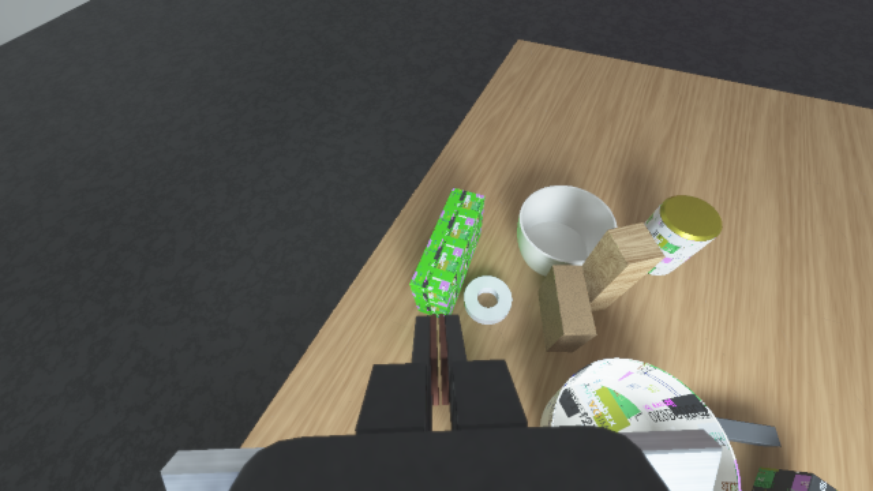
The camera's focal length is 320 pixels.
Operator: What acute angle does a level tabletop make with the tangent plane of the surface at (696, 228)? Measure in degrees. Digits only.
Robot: 1
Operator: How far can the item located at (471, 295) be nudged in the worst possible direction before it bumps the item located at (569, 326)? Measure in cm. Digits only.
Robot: 4.3
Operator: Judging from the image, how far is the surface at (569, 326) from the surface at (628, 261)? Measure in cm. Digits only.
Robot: 9.8
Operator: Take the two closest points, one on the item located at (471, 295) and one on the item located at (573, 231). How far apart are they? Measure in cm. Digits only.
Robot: 5.0
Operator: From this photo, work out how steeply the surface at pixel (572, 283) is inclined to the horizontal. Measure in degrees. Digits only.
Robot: 0
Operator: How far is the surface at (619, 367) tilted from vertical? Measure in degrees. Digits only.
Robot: 6
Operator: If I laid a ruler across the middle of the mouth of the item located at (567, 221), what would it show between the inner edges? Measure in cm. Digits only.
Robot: 12.9
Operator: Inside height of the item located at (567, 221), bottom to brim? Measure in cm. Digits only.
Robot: 7.6
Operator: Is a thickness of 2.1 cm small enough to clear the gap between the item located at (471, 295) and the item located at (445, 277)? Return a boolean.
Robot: false
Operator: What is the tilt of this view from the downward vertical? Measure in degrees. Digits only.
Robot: 31
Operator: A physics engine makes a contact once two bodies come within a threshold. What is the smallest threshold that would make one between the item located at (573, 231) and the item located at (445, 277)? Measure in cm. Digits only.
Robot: 5.4
